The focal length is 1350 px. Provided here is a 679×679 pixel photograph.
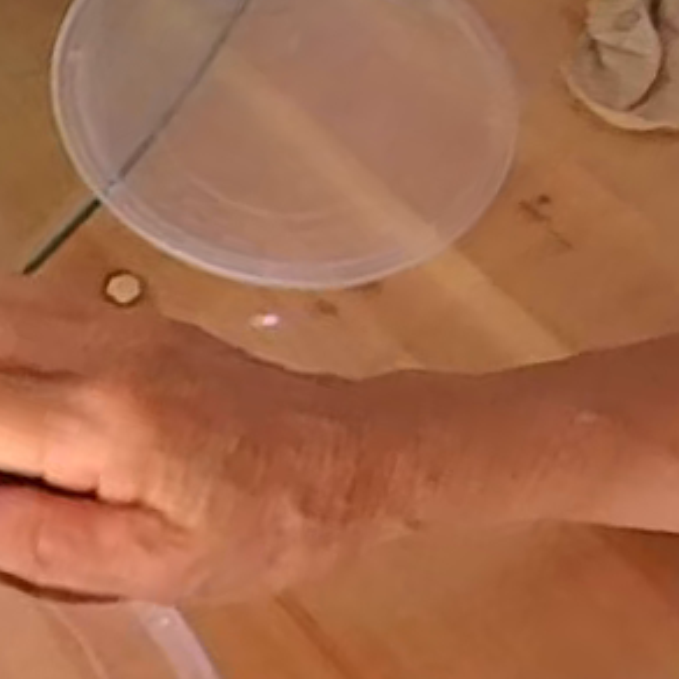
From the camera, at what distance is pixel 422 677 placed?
1.333ft

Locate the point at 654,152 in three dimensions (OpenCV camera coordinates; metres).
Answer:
(0.122, -0.072, 0.514)

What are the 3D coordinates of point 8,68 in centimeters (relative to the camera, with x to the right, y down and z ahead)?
(-13.8, -11.2, 55.4)

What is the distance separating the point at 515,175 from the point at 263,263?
10.6 centimetres

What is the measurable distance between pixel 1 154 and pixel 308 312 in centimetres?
14.4

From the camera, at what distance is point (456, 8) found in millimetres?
551

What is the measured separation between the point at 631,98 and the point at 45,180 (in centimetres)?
23.0

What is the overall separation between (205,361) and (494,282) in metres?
0.181

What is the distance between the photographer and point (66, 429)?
30.4 cm

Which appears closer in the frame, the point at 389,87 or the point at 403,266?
the point at 403,266

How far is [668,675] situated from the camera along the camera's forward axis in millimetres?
404

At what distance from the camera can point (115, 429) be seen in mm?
303

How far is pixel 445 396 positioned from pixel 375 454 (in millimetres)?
33

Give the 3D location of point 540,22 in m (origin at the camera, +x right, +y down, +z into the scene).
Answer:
(0.085, -0.134, 0.559)

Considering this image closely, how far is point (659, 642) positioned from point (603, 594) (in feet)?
0.069

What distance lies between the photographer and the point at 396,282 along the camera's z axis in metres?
0.475

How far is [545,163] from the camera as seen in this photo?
1.682 feet

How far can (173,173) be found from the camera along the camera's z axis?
0.484 metres

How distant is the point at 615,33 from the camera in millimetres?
533
